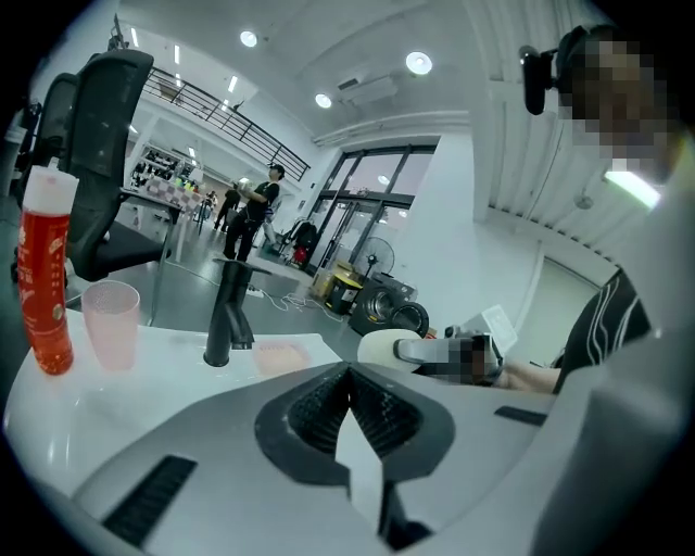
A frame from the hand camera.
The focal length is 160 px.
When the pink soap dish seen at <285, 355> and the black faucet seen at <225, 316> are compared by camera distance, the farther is the pink soap dish.
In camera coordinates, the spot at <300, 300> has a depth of 7.6 ft.
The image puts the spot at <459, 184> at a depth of 7.8 ft.
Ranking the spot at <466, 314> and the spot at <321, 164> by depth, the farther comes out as the spot at <321, 164>.
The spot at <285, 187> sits 17.2 ft from the camera.
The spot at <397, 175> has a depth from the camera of 11.8 ft.
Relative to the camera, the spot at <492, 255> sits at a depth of 6.4 ft.
